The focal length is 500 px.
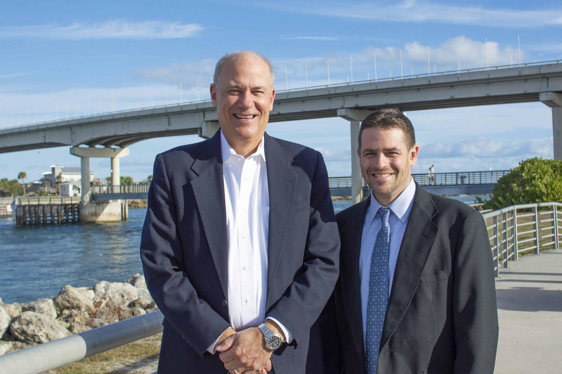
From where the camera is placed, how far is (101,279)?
76.9 ft

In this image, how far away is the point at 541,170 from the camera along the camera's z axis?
59.3ft

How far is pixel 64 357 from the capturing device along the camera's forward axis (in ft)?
6.91

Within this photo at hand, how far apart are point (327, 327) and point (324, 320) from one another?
0.05m

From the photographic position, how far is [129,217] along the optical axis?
7956 cm

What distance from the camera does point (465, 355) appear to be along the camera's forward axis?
239cm

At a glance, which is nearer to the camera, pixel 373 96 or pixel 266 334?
pixel 266 334

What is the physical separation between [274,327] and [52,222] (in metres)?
69.1

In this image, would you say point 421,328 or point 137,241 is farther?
point 137,241

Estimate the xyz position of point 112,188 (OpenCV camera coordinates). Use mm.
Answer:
(-20916, 139, 62438)

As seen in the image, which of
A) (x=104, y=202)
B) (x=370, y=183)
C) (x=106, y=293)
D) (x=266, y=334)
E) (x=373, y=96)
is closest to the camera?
(x=266, y=334)

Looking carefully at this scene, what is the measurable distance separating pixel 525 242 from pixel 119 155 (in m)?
55.9

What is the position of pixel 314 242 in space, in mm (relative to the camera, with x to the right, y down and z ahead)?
(168, 282, 2543)

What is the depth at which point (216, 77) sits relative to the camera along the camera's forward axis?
8.68 feet

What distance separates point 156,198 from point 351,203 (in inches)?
1735

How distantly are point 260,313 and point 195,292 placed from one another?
0.33m

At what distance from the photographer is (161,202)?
248 centimetres

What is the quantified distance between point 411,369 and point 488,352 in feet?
1.22

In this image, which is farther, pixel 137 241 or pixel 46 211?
pixel 46 211

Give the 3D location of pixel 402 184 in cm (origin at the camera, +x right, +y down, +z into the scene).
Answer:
(67, -2, 277)

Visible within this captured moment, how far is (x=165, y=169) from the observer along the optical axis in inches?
102

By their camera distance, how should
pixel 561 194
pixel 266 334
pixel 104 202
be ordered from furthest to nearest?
pixel 104 202
pixel 561 194
pixel 266 334

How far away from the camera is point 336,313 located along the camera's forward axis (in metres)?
2.80
